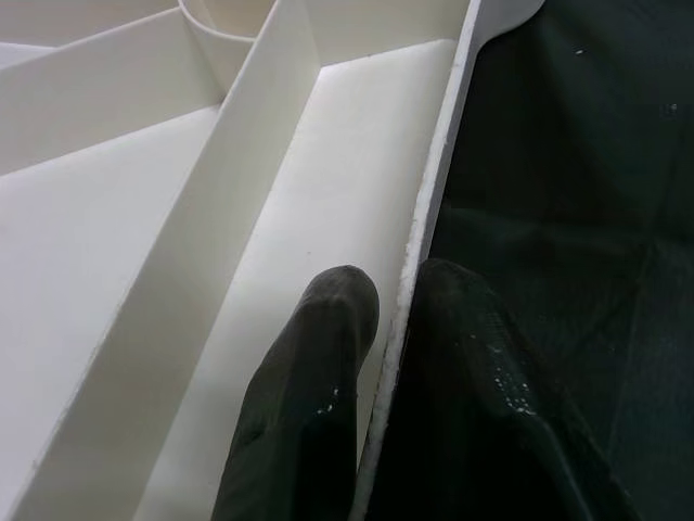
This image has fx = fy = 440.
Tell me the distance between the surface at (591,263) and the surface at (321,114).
About 12 centimeters.
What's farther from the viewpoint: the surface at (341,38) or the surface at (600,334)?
The surface at (341,38).
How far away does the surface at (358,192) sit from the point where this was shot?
About 16 centimeters.
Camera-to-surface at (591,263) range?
About 11 centimeters.
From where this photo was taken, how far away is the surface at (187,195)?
About 15 centimeters.
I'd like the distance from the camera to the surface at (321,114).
About 18 centimeters.
